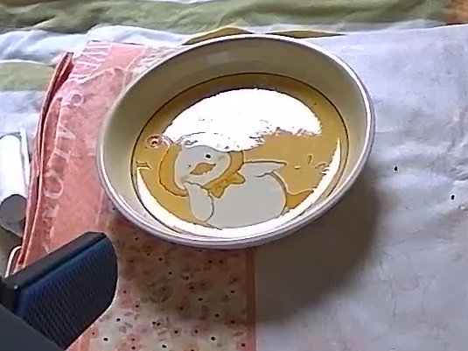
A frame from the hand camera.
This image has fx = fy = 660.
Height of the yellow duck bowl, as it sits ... 0.028 metres.
